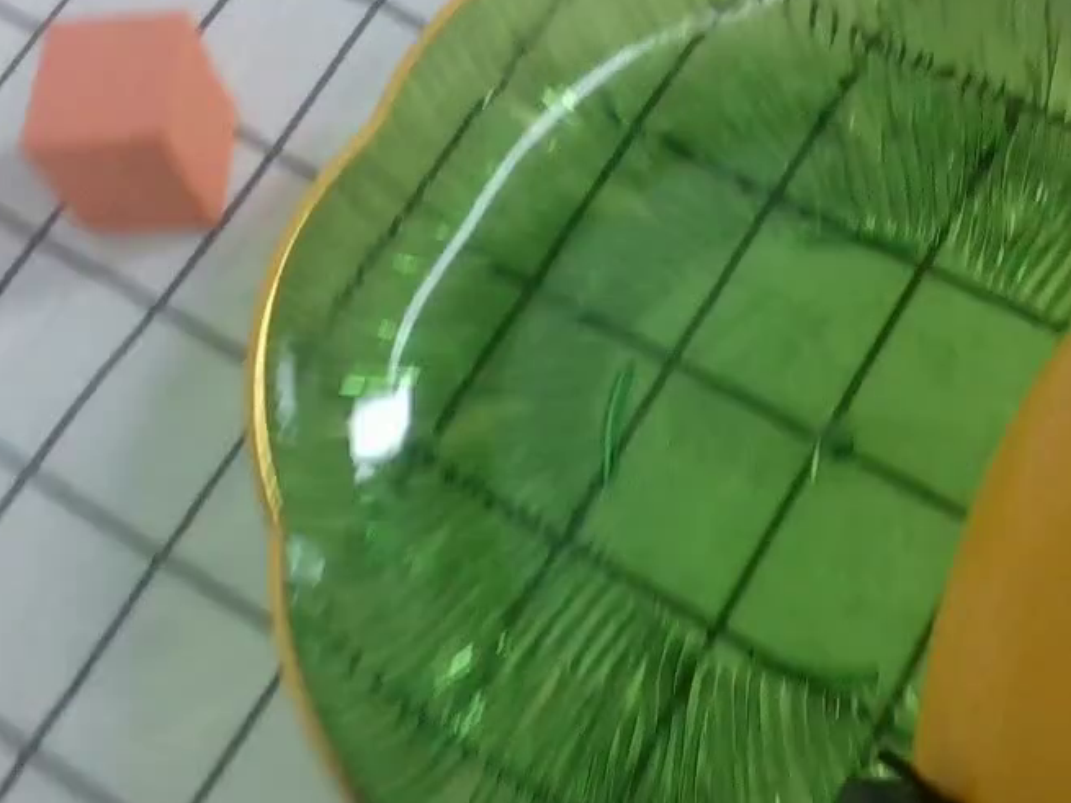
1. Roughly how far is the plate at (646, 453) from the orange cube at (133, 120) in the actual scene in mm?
139 mm
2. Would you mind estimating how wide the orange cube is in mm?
51 mm
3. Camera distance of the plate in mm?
328 mm
